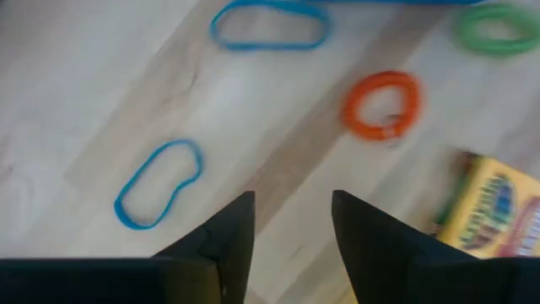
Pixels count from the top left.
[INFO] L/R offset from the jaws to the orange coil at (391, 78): 7.1 centimetres right
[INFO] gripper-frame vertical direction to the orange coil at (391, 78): up
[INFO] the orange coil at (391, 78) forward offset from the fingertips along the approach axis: 9.5 centimetres
